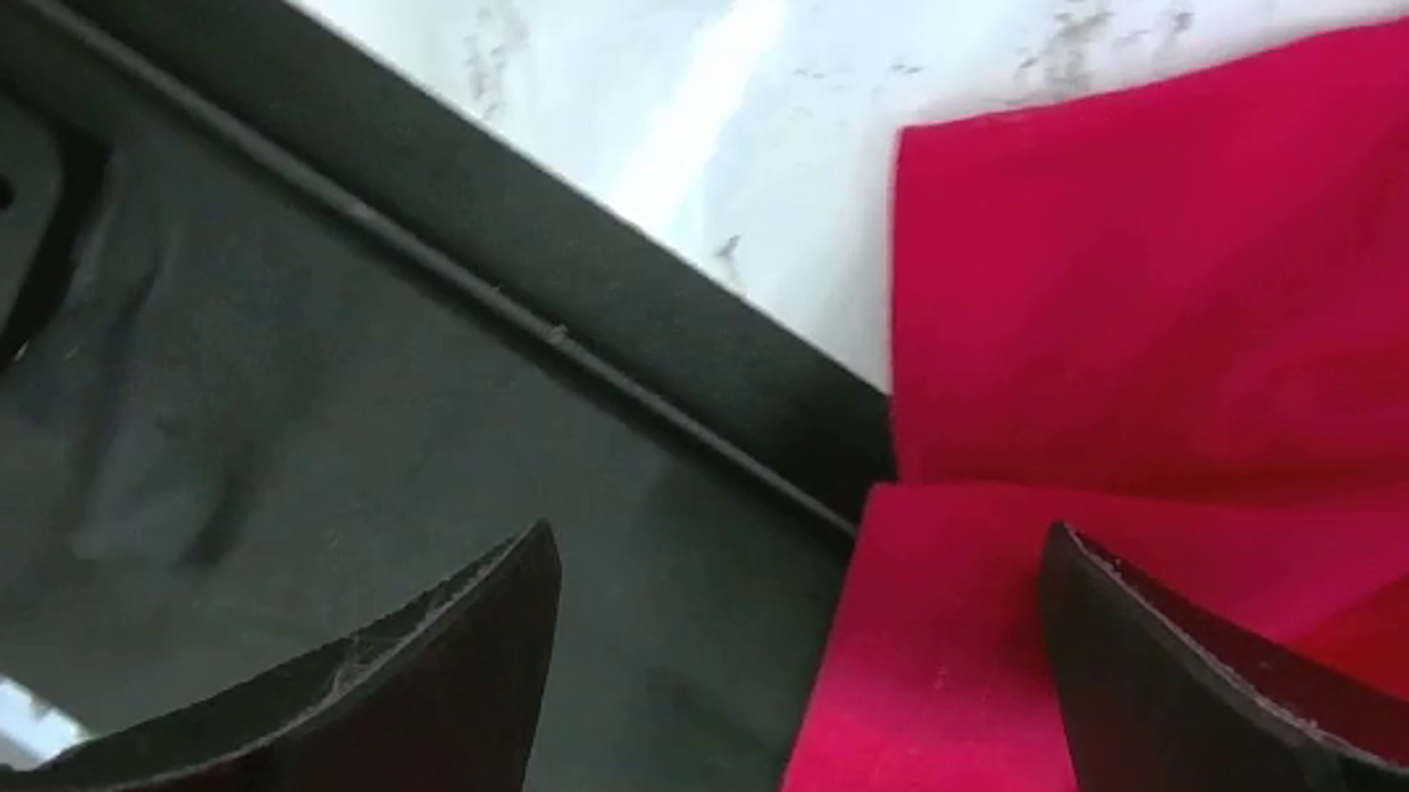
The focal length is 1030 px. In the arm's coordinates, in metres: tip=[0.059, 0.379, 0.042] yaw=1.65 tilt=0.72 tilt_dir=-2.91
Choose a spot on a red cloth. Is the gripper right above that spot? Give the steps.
Red cloth: pixel (1287, 320)
Going straight down, the gripper lands at: (820, 503)
Offset right in the image: about 0.074 m
Offset up in the image: about 0.032 m
Image right, in the arm's axes = (cos(yaw), sin(yaw)) = (cos(1.65), sin(1.65)) = (-0.079, 0.997)
Image up, in the arm's axes = (-sin(yaw), cos(yaw)) = (-0.997, -0.079)
Move = offset right * image right + offset up * image up = 0.074 * (-0.079, 0.997) + 0.032 * (-0.997, -0.079) = (-0.038, 0.071) m
Target = tip + move = (0.059, 0.379) + (-0.038, 0.071) = (0.021, 0.450) m
Length of the move = sqrt((-0.038)^2 + 0.071^2) = 0.081 m
Lined up (within 0.02 m)? 0.081 >= 0.02, so no
